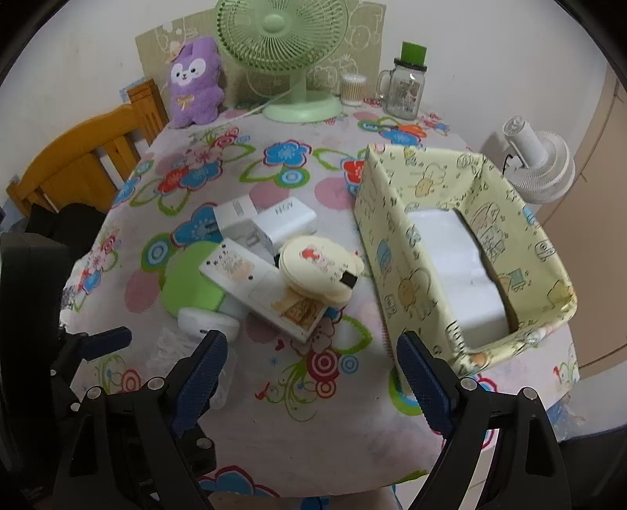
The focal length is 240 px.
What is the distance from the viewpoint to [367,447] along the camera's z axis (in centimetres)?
15.6

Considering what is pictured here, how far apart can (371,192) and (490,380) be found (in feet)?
0.728

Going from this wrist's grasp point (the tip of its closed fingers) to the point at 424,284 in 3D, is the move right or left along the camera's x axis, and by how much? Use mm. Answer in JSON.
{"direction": "right", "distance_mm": 65}

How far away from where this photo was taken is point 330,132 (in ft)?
1.284

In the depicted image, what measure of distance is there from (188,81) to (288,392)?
0.583 metres

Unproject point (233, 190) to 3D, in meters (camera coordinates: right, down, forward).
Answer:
(-0.107, -0.107, 0.308)

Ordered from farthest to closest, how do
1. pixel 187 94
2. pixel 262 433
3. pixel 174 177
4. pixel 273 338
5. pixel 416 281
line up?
pixel 187 94, pixel 174 177, pixel 273 338, pixel 262 433, pixel 416 281

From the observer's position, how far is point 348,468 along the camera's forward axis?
0.146 metres

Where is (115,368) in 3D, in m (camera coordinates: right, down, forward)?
(-0.214, 0.108, 0.181)

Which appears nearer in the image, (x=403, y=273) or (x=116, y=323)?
(x=403, y=273)

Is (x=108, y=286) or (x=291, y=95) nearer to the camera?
(x=108, y=286)

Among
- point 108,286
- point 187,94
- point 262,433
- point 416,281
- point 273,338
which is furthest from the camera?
point 187,94

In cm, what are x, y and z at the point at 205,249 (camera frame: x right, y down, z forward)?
(-11.7, -2.1, 24.8)

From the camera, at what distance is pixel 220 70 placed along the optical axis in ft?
1.336

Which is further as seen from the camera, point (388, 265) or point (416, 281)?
point (388, 265)

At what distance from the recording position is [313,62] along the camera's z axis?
0.298 meters

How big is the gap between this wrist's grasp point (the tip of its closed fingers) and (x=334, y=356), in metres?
0.081

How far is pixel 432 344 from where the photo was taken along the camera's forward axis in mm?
123

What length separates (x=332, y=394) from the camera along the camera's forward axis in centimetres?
18.2

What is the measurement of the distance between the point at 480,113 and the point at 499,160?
253mm

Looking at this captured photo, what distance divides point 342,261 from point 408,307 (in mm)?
91

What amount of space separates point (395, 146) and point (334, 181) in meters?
0.126

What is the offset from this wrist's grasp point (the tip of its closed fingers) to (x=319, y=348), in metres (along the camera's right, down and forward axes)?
(0.006, 0.032, 0.073)

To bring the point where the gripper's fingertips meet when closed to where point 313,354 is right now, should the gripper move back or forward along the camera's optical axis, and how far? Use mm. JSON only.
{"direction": "forward", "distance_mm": 71}

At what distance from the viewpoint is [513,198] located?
0.172 m

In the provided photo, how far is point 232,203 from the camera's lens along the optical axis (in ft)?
0.854

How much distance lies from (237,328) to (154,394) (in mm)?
125
